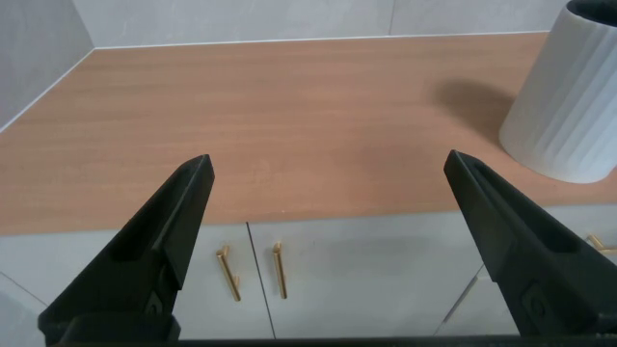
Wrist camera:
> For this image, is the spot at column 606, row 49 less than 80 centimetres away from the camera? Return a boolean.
true
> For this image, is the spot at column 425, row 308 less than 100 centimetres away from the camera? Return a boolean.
true
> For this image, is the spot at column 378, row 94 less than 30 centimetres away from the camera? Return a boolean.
false
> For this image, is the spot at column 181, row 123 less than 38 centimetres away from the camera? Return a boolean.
false
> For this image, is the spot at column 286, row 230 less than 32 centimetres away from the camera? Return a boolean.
false
